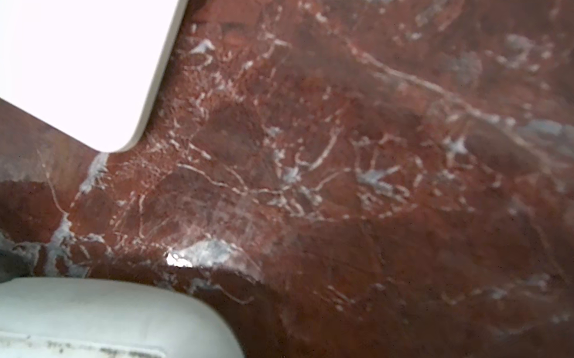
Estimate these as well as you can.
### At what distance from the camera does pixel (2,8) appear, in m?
0.109 meters

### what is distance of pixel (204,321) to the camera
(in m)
0.095 meters

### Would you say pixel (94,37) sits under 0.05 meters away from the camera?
No

